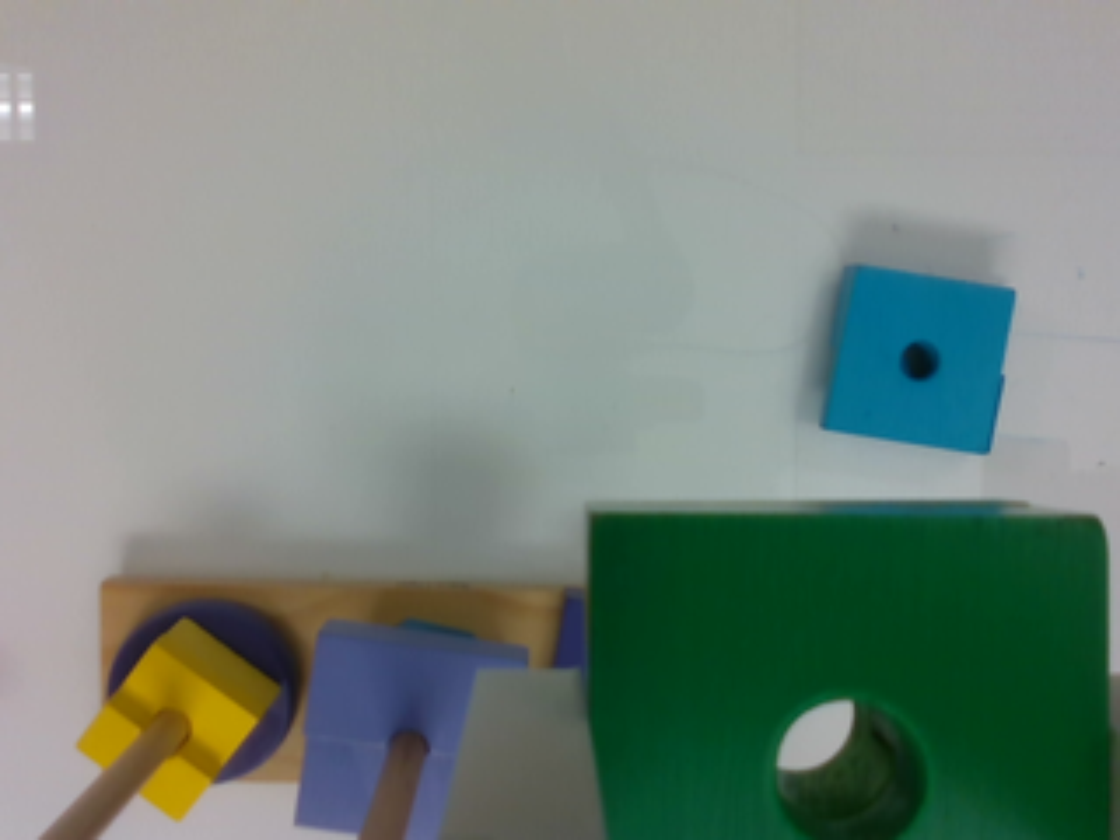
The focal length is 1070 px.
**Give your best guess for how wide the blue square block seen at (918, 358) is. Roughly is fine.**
68 millimeters

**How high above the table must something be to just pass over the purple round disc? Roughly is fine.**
38 millimeters

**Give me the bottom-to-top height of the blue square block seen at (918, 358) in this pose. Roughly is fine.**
22 millimeters

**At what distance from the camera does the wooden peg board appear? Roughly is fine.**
461 millimeters

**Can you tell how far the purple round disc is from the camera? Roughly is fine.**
440 millimeters

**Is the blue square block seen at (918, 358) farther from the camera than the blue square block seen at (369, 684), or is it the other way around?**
the blue square block seen at (918, 358)

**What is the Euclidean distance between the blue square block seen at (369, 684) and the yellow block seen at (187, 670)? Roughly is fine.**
77 millimeters

